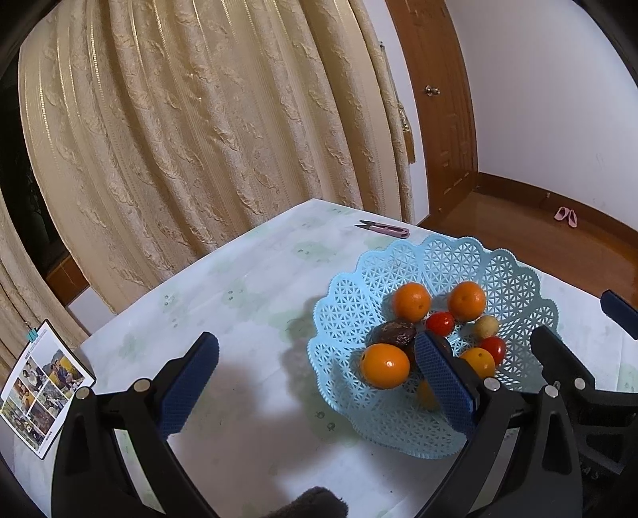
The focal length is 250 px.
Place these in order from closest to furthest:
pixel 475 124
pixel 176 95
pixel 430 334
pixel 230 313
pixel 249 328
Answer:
pixel 430 334 → pixel 249 328 → pixel 230 313 → pixel 176 95 → pixel 475 124

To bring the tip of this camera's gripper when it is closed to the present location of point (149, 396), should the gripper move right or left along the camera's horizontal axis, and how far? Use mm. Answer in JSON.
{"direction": "left", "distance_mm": 54}

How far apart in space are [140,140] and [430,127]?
58.77 inches

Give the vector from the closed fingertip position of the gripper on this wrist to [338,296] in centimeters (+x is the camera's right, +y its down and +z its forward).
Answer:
(2.1, -0.2, 10.1)

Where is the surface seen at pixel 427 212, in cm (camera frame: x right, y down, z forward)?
(72.5, -33.0, 146.9)

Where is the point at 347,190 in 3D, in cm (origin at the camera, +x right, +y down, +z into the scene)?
(11.0, -26.0, 85.2)

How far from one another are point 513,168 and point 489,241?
0.92m

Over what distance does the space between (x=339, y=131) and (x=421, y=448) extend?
83.2 centimetres

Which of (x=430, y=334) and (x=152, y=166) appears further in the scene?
(x=152, y=166)

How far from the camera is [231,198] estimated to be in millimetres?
650

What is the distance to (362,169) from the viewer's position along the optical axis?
86.0cm

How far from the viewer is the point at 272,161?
2.408 feet

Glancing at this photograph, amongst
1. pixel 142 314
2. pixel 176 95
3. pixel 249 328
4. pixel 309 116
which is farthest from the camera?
pixel 309 116

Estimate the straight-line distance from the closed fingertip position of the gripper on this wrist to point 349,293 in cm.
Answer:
11.5

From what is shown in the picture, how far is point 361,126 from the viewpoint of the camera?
76.3 cm

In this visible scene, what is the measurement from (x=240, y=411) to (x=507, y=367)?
0.25 metres

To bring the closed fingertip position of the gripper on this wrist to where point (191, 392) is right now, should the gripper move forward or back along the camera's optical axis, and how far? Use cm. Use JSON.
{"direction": "back", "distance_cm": 5.5}

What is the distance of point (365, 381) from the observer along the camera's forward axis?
182 millimetres

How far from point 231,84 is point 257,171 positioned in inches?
11.71

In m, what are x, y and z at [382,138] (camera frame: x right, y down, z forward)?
(0.247, -0.462, 0.810)

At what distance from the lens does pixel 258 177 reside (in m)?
0.73

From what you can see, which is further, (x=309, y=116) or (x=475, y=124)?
(x=475, y=124)

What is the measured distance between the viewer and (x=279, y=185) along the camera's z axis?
783mm

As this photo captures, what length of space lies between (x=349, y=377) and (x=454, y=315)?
0.380 ft

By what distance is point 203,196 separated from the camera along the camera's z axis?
2.139 ft

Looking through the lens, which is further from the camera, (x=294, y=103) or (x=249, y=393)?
(x=294, y=103)

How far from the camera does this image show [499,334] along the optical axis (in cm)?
17.6
